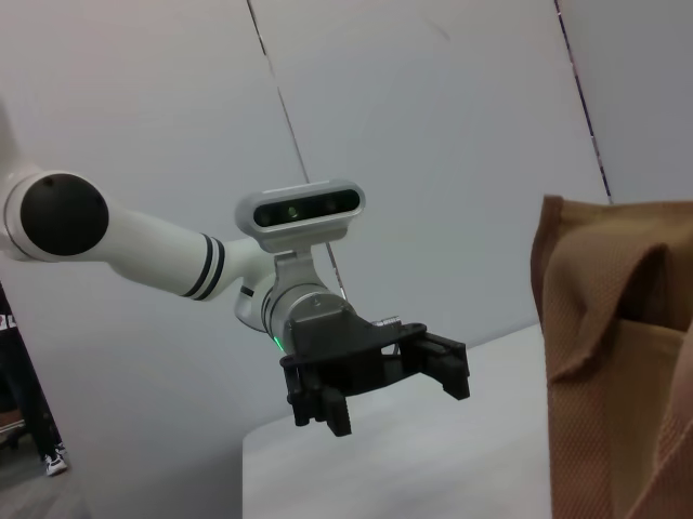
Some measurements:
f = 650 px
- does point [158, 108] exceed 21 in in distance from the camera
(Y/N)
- Y
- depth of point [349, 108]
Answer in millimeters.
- approx. 893 mm
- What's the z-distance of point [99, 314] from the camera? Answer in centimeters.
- approx. 83.0 cm
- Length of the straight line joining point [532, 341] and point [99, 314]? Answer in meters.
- approx. 0.558 m
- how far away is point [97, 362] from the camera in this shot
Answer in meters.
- approx. 0.832 m
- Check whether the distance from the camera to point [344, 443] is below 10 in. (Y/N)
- N
